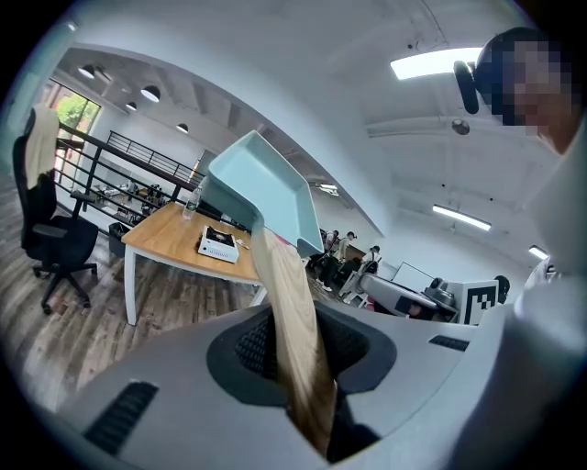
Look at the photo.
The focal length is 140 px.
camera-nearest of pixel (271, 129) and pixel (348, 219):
pixel (271, 129)
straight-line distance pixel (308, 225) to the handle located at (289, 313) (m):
0.15
